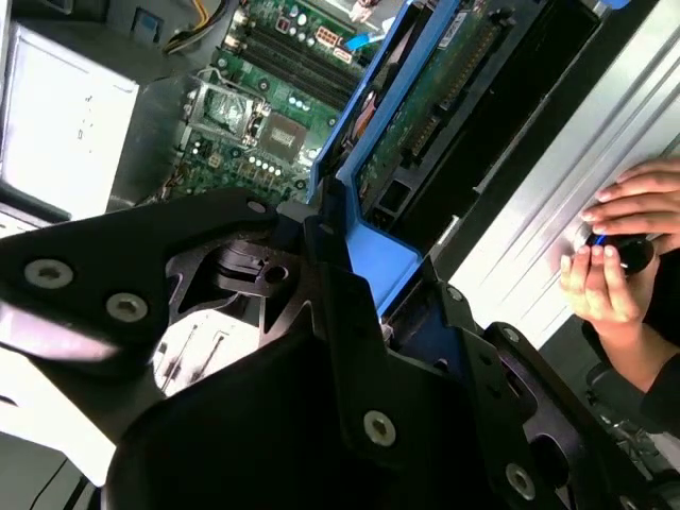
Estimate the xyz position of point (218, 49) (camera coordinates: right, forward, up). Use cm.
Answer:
(-11.6, 40.1, 19.6)

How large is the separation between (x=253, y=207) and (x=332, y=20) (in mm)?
345

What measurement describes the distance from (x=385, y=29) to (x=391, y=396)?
33.6 centimetres

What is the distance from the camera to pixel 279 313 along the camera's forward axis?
0.366ft

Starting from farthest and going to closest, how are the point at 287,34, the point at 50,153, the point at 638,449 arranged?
the point at 638,449 → the point at 287,34 → the point at 50,153

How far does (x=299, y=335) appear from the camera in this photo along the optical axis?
85 mm

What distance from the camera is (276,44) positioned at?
0.39 meters

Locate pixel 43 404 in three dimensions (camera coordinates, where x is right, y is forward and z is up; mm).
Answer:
(-45, 64, -23)

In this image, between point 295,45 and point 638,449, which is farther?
point 638,449

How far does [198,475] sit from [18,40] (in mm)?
323

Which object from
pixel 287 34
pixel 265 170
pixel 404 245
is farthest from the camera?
pixel 265 170

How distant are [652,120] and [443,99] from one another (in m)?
0.44

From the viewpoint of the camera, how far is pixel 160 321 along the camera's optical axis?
0.07m

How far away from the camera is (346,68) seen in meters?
0.40

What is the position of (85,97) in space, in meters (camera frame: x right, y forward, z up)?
(-0.170, 0.280, 0.105)

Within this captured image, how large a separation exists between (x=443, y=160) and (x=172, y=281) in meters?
0.09

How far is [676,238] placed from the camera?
0.45 m

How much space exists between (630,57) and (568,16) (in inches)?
15.59

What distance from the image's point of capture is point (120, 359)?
0.210 feet

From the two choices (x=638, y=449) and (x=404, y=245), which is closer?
(x=404, y=245)

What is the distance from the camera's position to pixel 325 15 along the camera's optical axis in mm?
387

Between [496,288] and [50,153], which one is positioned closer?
[50,153]

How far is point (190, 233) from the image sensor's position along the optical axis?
0.09m
